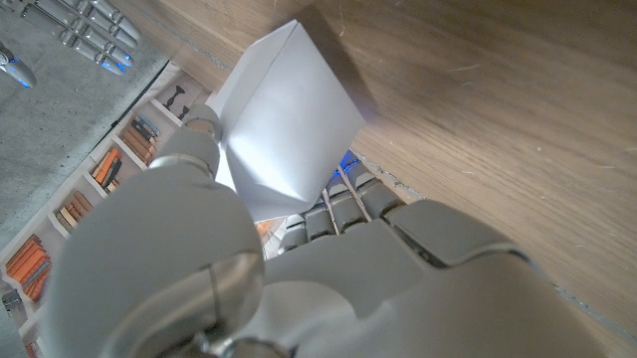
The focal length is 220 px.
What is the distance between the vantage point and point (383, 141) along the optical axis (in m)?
0.21

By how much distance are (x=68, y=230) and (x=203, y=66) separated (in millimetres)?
649

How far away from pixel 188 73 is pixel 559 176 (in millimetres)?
814

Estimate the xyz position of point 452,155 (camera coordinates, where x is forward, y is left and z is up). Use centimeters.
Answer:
(16.4, -10.2, 1.9)

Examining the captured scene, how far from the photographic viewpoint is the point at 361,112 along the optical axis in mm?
199

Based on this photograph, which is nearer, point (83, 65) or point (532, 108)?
point (532, 108)

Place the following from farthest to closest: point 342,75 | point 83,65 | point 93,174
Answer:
point 93,174 > point 83,65 > point 342,75

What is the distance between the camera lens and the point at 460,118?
0.433ft

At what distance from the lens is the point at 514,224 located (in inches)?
7.18

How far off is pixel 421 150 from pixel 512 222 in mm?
90

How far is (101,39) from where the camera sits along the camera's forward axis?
0.29 m

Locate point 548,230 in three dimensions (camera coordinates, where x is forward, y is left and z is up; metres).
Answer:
(0.160, -0.169, -0.030)

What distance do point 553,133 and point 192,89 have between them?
80.6 cm

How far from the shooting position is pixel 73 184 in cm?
70.8

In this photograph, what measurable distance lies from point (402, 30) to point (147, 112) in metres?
0.84

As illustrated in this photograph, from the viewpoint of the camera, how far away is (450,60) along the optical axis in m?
0.11

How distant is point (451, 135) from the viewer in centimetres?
14.8

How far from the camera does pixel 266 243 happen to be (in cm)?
53.4

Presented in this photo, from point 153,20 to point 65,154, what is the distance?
1.976ft

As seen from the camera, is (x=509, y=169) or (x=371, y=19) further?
(x=509, y=169)

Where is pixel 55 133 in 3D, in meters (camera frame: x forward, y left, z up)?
(0.670, 0.776, 0.139)

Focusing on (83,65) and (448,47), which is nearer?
(448,47)

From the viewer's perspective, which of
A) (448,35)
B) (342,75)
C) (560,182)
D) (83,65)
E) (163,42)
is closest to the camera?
(448,35)
